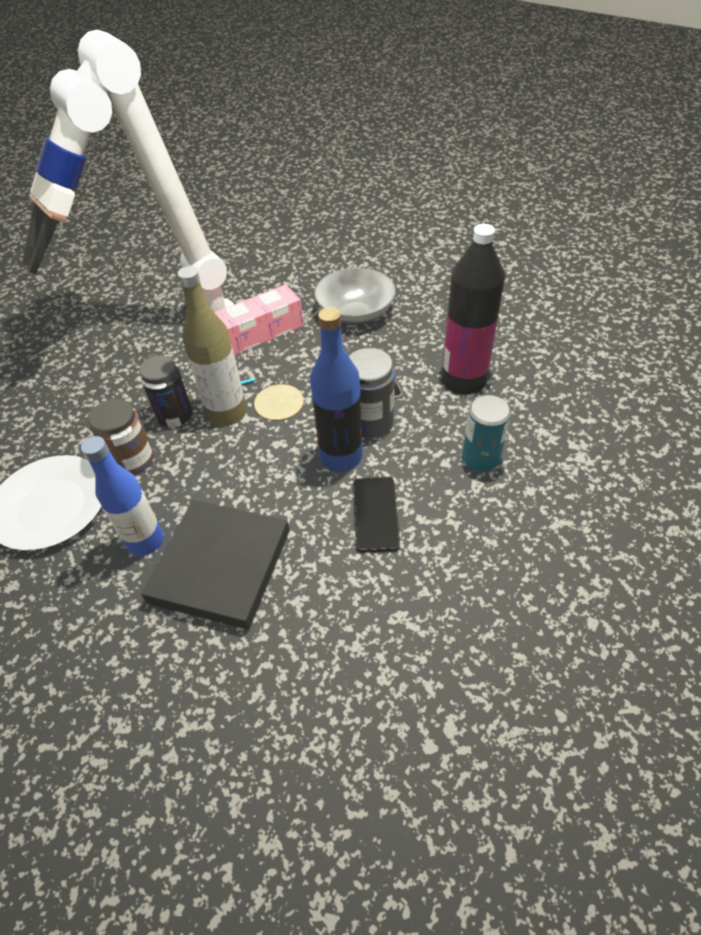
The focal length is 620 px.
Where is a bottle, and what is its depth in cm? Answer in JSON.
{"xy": [122, 500], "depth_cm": 86.9}
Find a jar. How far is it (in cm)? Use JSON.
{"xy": [165, 391], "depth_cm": 107.4}
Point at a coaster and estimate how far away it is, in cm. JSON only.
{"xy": [278, 403], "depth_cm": 117.2}
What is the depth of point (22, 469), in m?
1.070
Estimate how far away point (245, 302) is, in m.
1.271
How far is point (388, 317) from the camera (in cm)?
133.1
